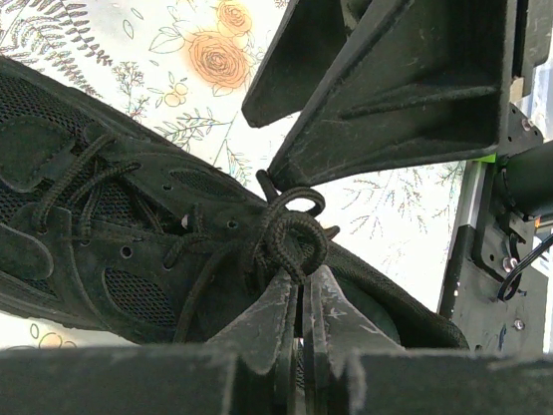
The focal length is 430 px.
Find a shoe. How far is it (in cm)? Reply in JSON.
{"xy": [60, 214], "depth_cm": 14.7}
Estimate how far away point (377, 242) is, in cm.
32.3
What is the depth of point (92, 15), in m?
0.25
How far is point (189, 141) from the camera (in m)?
0.26
